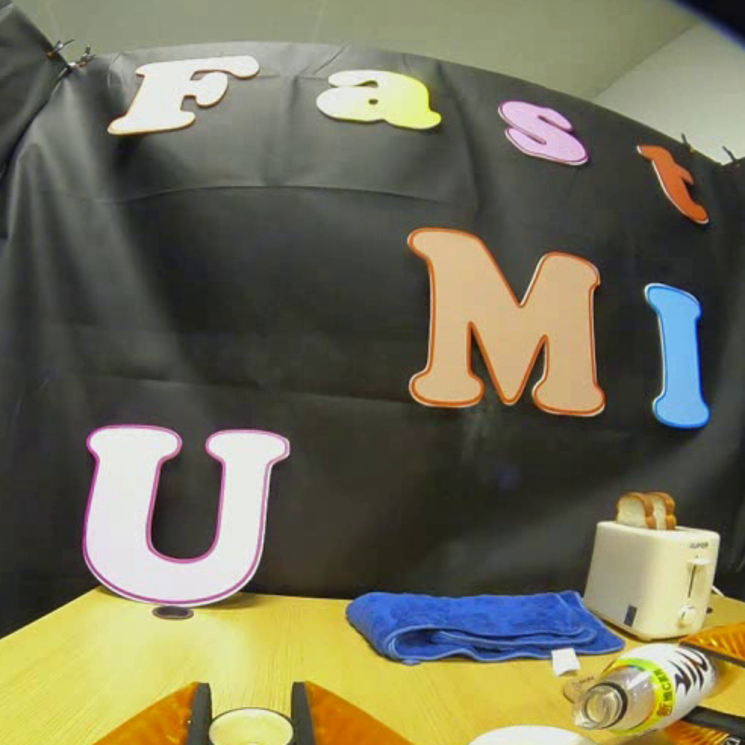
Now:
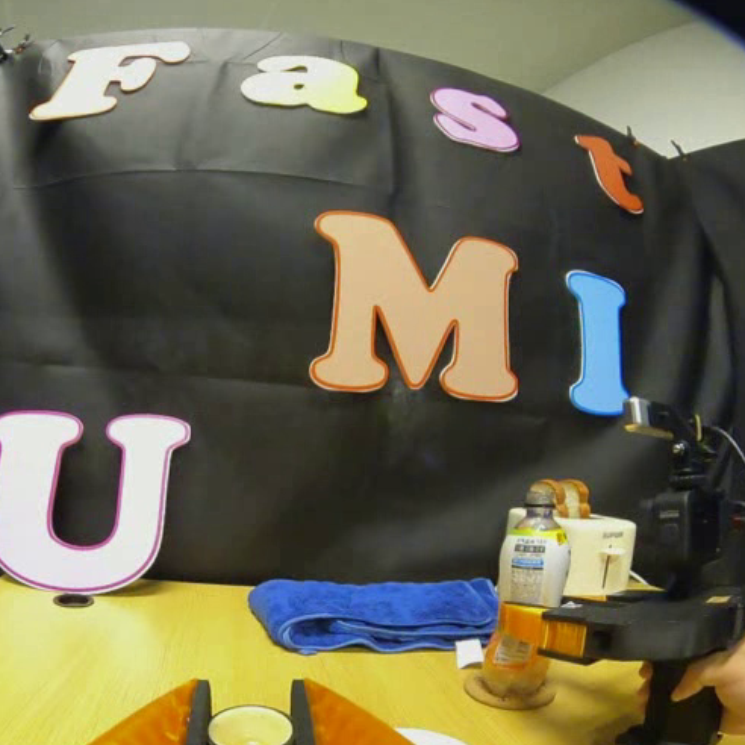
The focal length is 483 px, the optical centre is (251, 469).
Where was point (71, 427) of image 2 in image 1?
[170, 442]
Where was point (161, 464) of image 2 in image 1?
[261, 478]
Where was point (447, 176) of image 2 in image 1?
[525, 191]
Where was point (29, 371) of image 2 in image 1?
[126, 385]
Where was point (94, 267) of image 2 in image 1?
[189, 282]
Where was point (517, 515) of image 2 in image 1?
[605, 528]
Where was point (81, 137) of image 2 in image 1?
[164, 151]
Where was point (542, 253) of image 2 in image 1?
[621, 267]
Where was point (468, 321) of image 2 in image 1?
[557, 337]
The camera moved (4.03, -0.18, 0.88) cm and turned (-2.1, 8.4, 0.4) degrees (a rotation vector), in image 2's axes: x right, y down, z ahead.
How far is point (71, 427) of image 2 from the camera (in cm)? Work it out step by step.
In image 1: (170, 442)
Lens distortion: too large to triangulate
Estimated depth ≈ 65.8 cm
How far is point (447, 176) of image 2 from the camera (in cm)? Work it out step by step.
In image 1: (525, 191)
Lens distortion: too large to triangulate
Estimated depth ≈ 62.8 cm
